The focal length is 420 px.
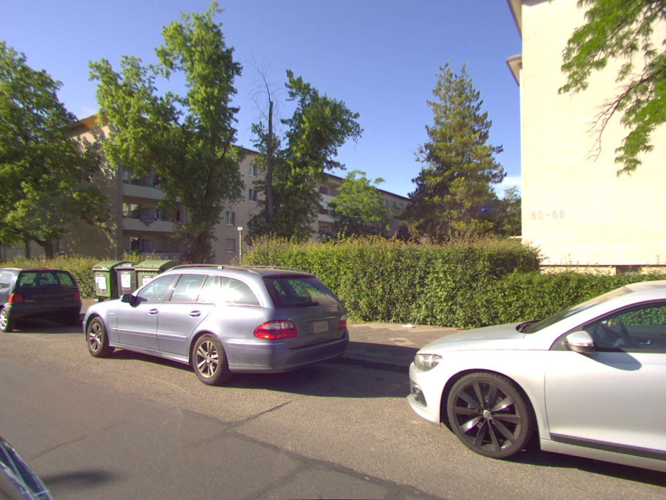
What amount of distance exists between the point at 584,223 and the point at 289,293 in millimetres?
14733

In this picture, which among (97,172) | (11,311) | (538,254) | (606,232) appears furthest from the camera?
(97,172)

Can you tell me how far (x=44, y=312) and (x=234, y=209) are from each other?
1370 inches

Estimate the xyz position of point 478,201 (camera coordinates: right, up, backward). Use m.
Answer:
(8.94, 2.91, -25.52)

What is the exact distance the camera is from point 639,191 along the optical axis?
582 inches

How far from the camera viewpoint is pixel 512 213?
31.2 metres

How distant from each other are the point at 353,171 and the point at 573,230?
84.0 feet

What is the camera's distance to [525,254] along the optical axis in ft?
33.5

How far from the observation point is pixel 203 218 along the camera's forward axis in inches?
1147

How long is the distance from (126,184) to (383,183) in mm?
22980

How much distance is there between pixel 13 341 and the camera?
334 inches

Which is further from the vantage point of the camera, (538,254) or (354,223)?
(354,223)

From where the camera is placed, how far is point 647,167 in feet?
48.0

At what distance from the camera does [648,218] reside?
14628 millimetres

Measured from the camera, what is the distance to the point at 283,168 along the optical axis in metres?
29.6

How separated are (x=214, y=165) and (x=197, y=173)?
1.99 m

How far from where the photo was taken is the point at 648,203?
14.6 meters

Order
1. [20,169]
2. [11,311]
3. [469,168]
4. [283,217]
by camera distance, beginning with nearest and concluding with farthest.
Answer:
[11,311] < [469,168] < [283,217] < [20,169]

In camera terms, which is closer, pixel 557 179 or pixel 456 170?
pixel 557 179

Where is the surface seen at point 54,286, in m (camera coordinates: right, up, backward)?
(-6.72, -0.85, -10.10)

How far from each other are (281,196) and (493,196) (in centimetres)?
1388

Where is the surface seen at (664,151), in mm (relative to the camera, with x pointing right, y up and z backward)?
(11615, 3355, -14397)
